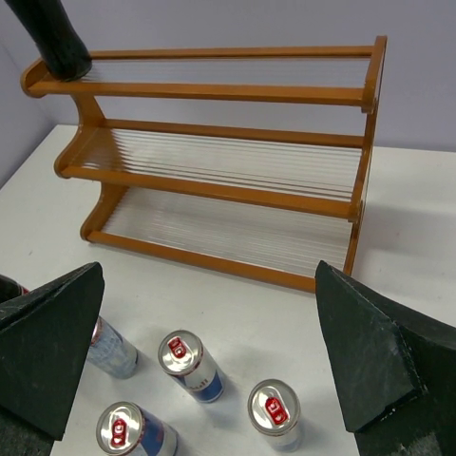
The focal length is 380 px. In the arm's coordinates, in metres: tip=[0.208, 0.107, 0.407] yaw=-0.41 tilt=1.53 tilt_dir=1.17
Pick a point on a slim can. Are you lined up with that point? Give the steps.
Slim can: pixel (275, 410)
Going straight down, the gripper lands at: (281, 414)
Offset right in the picture ≈ -0.006 m
Offset up in the picture ≈ 0.004 m
Picture right, in the arm's axes = (cos(yaw), sin(yaw)) = (cos(-0.41), sin(-0.41)) = (0.917, -0.399)
Picture up, in the arm's axes = (-sin(yaw), cos(yaw)) = (0.399, 0.917)
Move = offset right × picture right + offset up × picture up = -0.006 × (0.917, -0.399) + 0.004 × (0.399, 0.917) = (-0.004, 0.006) m
New position = tip + move = (0.208, 0.107) + (-0.004, 0.006) = (0.204, 0.113) m
Distance to move = √((-0.004)² + 0.006²) = 0.007 m
Lined up (within 0.02 m)? 0.007 < 0.02, so yes
